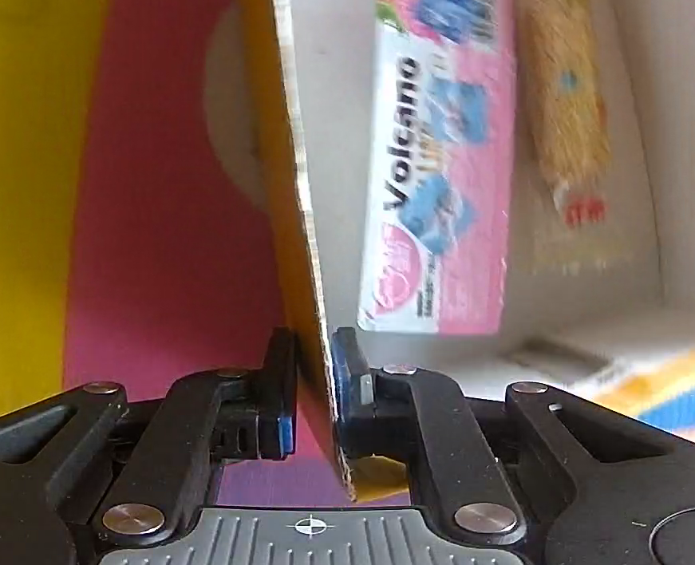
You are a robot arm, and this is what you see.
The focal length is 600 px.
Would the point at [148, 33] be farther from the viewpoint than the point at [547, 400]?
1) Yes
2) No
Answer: 1)
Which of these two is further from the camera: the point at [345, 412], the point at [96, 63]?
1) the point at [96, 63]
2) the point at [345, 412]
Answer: 1)
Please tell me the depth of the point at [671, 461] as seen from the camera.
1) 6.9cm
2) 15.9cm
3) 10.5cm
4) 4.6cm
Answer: 1)
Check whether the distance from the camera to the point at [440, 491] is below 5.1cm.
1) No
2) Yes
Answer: 1)
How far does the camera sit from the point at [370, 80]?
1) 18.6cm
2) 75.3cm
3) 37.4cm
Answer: 1)
